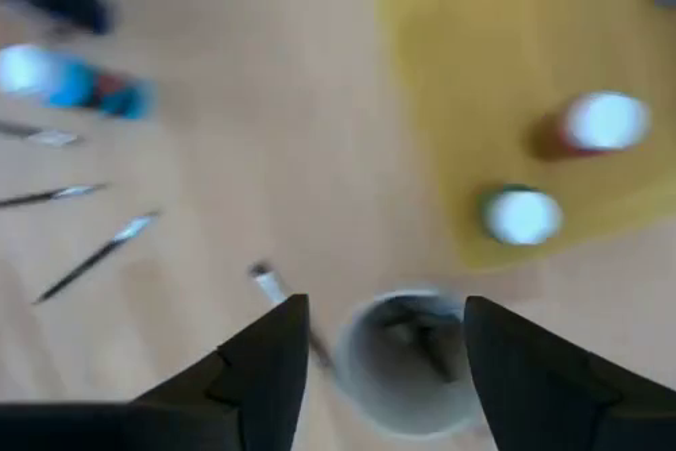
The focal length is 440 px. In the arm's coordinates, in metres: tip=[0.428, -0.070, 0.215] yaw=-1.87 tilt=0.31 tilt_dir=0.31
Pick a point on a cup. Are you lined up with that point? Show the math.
Cup: at (413, 365)
Where the gripper would land: (418, 233)
Gap right in the picture ≈ 0.001 m
Gap up in the picture ≈ -0.074 m
Picture right, in the arm's axes = (cos(yaw), sin(yaw)) = (cos(-1.87), sin(-1.87)) = (-0.295, -0.956)
Picture up, in the arm's axes = (-sin(yaw), cos(yaw)) = (0.956, -0.295)
Move = gap right · picture right + gap up · picture up = 0.001 · (-0.295, -0.956) + (-0.074) · (0.956, -0.295) = (-0.071, 0.021) m
New position = tip + move = (0.428, -0.070) + (-0.071, 0.021) = (0.357, -0.049) m
Distance to move = √((-0.071)² + 0.021²) = 0.074 m
Lined up (within 0.02 m)? 0.074 ≥ 0.02, so no
